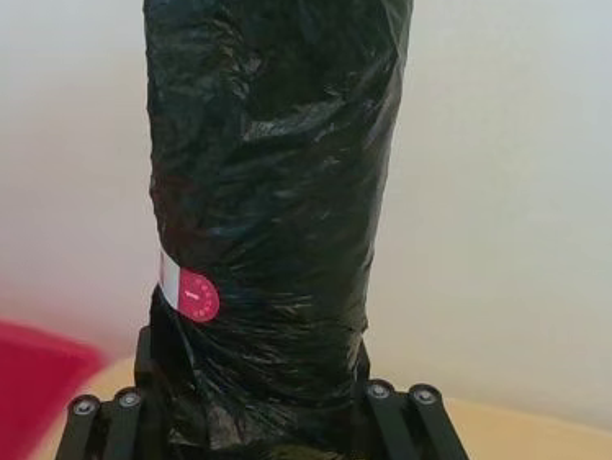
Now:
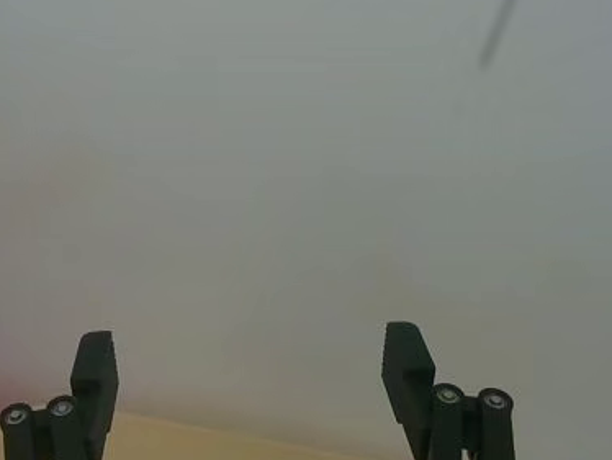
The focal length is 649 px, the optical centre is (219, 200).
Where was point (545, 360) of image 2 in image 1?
out of view
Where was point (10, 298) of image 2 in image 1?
[123, 230]
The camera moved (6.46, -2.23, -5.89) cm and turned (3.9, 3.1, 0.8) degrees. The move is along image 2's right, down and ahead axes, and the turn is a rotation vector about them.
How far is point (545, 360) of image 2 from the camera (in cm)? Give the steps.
In image 1: out of view, so can't triangulate
Depth by eye ≈ 37.4 cm
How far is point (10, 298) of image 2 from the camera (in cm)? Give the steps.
In image 1: (123, 230)
Lens distortion: small
Corrected for the turn = (123, 230) rotated by (-3.9, -3.1, -0.8) degrees = (87, 277)
Parallax in x = 87 − 10 = 77 px
Pixels from centre = 87 − 219 = -132 px
Depth = (focal length × move right − pixels from centre × move ahead) / parallax = (649 × 6.46 − (-132) × (-5.89)) / 77 = (4192.54 − 777.48) / 77 = 3415.06 / 77 = 44.4 cm
